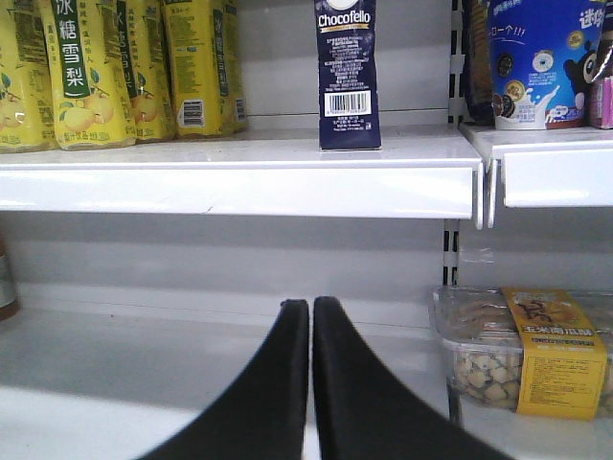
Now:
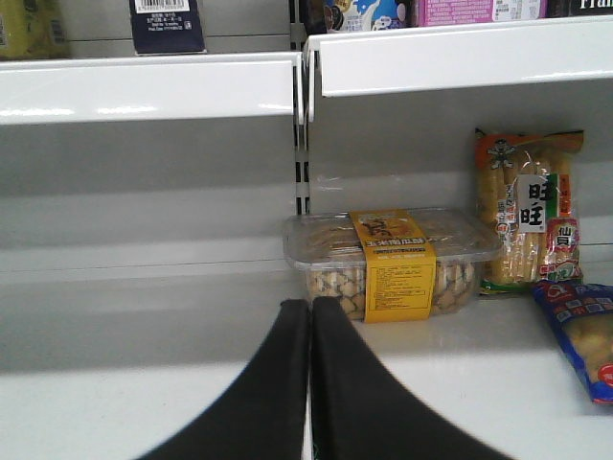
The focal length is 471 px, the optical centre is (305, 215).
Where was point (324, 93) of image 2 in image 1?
[506, 203]
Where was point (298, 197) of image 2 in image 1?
[445, 267]
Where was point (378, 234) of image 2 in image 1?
[537, 318]
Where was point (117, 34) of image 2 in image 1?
[289, 111]
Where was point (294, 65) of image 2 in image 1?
[474, 171]
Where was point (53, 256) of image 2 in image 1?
[214, 300]
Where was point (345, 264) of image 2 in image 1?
[498, 348]
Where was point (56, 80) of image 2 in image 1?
[260, 180]
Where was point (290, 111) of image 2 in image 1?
[468, 216]
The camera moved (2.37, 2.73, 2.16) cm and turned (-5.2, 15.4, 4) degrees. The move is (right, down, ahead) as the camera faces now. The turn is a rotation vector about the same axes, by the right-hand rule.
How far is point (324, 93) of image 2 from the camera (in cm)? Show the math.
In image 1: (506, 203)
Lens distortion: small
With the camera's turn undone = (506, 203) rotated by (5.2, -15.4, -4) degrees = (367, 153)
Disparity in y = 153 - 93 = 60 px
Pixels from centre = 153 - 215 = -62 px
Depth = (focal length × move down - pixels from centre × move ahead) / disparity = (471 × 2.73 - (-62) × 2.16) / 60 = (1285.83 - (-133.92)) / 60 = 1419.75 / 60 = 23.7 cm
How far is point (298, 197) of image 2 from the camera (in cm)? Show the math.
In image 1: (445, 267)
Lens distortion: small
With the camera's turn undone = (445, 267) rotated by (5.2, -15.4, -4) degrees = (316, 217)
Disparity in y = 217 - 197 = 20 px
Pixels from centre = 217 - 215 = 2 px
Depth = (focal length × move down - pixels from centre × move ahead) / disparity = (471 × 2.73 - 2 × 2.16) / 20 = (1285.83 - 4.32) / 20 = 1281.51 / 20 = 64.1 cm
